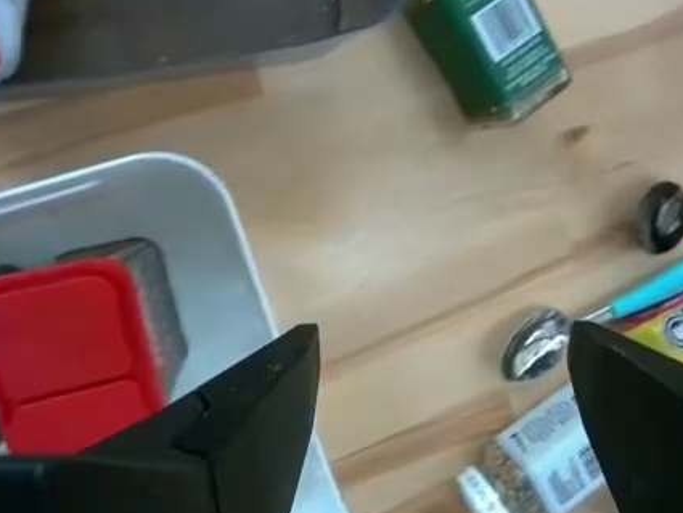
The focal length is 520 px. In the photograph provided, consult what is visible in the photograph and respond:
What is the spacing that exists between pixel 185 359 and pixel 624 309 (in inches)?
9.90

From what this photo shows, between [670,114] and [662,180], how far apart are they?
41 mm

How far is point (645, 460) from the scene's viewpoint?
0.075 m

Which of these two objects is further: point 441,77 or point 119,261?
point 441,77

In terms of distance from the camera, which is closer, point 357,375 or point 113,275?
point 113,275

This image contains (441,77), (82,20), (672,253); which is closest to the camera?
(82,20)

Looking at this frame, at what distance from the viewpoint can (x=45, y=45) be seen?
0.774 feet

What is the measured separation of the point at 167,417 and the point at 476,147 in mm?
246

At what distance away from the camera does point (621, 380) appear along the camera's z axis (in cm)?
8.1

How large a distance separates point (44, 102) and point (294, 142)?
109 mm

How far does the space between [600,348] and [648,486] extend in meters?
0.023

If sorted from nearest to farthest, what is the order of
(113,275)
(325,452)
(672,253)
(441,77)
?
1. (113,275)
2. (441,77)
3. (325,452)
4. (672,253)

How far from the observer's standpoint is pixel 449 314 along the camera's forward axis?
293mm

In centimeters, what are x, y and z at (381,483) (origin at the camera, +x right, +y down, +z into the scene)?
(2.4, 13.1, 30.1)

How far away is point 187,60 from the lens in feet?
0.809

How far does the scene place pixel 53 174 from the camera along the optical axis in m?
0.246

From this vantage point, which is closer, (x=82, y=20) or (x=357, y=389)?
(x=82, y=20)

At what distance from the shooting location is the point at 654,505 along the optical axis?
73 mm

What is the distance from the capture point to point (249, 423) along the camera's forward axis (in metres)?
0.071

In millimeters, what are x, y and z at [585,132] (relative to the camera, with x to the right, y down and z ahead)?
(144, -73, 292)

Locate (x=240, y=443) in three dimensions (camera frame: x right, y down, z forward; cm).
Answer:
(-1.3, 2.4, 6.9)

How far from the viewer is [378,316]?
0.285m

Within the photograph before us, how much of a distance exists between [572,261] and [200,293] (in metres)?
0.213
